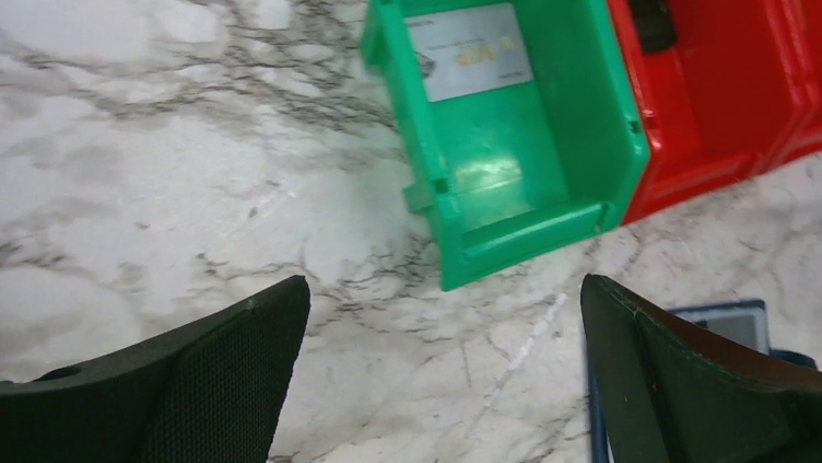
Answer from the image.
(1) Fingertips: closer than 49 centimetres to the pale card @ (468, 49)? Reply YES or NO.
Solution: YES
